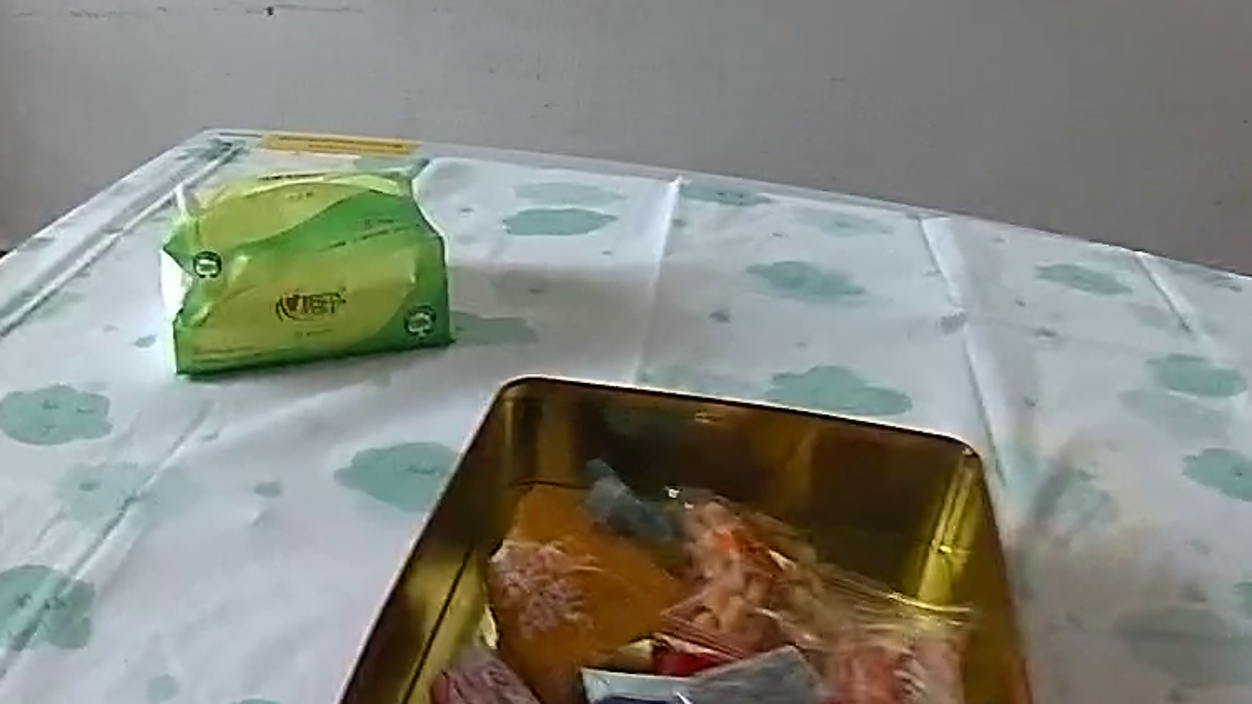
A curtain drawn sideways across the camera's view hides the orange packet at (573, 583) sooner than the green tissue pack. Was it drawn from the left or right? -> right
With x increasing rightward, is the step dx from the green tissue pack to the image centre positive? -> yes
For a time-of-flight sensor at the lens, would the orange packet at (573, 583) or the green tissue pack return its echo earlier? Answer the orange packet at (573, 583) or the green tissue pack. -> the orange packet
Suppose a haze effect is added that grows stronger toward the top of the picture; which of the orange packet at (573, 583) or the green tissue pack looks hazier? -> the green tissue pack
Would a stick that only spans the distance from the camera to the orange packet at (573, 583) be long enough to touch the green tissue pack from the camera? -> no
